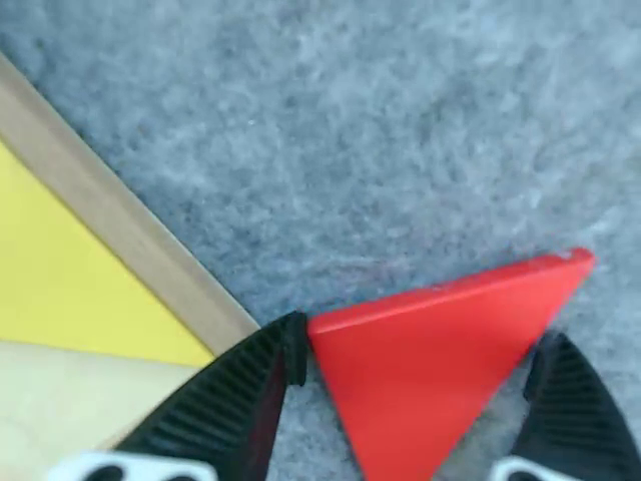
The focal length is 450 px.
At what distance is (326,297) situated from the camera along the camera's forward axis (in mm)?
133

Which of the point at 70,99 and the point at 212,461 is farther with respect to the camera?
the point at 70,99

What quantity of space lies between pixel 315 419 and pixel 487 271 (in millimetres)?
75

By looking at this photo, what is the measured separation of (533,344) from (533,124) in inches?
2.24

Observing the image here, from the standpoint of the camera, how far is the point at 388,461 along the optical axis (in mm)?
134

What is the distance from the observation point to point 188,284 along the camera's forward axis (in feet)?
0.43

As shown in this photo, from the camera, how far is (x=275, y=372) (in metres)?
0.11

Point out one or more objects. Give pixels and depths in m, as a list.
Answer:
- red triangle [430,372]: 0.120 m

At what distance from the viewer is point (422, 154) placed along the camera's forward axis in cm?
11.4

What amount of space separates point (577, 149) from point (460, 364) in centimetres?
6.0

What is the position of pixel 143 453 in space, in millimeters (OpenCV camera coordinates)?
(-30, 37, 79)

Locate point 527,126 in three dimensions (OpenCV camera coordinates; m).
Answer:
(0.049, -0.025, 0.107)

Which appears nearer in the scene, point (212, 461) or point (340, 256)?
point (212, 461)

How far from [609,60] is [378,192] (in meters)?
0.06

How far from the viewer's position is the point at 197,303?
0.13m

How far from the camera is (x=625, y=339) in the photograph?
11.9cm

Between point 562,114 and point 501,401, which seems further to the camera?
point 501,401

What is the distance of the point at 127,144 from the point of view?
0.13m
